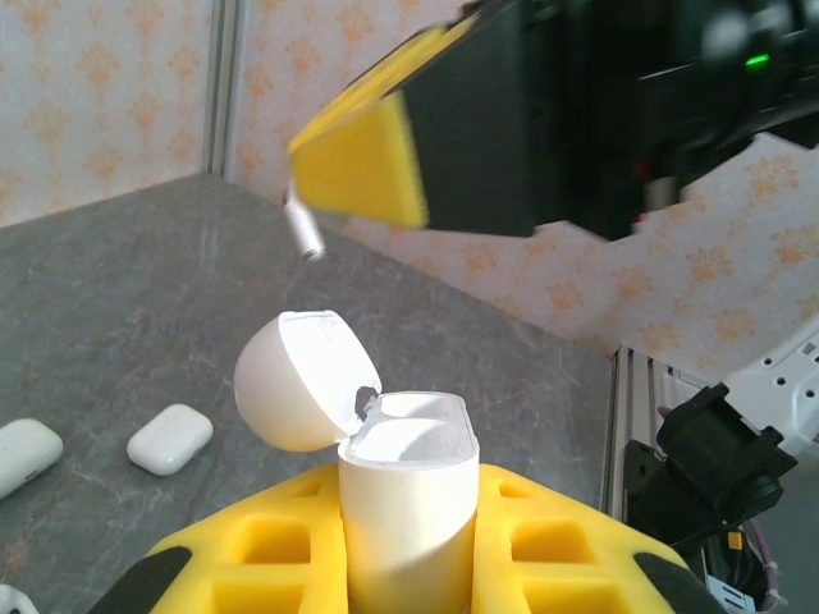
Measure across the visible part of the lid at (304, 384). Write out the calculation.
True span ~ 2.0 cm
Opposite edges: (265, 325), (341, 439)
Apparent span = sqrt((341 - 265)**2 + (439 - 325)**2) = 137 px
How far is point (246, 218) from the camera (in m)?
0.740
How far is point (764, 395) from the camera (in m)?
0.371
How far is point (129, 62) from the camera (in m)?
0.652
